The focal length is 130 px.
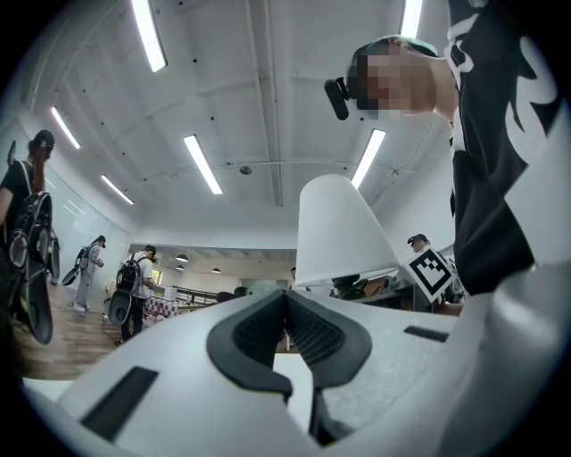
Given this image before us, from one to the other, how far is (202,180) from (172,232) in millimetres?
1873

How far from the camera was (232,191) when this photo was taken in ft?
10.73

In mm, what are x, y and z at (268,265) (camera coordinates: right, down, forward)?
(-623, 1466, 5052)

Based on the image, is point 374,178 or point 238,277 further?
point 238,277

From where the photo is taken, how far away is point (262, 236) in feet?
10.65

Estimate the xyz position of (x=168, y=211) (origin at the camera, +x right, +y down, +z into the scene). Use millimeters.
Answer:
(-3815, -511, 3563)

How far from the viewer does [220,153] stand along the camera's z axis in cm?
232.8

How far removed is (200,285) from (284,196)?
5035 millimetres

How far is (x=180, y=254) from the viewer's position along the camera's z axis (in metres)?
4.59

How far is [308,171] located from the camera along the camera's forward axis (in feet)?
8.76

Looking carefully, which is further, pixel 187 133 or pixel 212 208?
pixel 212 208

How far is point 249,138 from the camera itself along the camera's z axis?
6.909 ft

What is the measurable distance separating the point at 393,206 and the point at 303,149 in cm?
255.4

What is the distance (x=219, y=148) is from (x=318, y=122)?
1.86m

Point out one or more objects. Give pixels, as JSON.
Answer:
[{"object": "lamp", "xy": [339, 233]}]

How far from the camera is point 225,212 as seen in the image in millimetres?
3528

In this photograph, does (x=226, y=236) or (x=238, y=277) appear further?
(x=238, y=277)

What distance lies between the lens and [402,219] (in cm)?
245.9
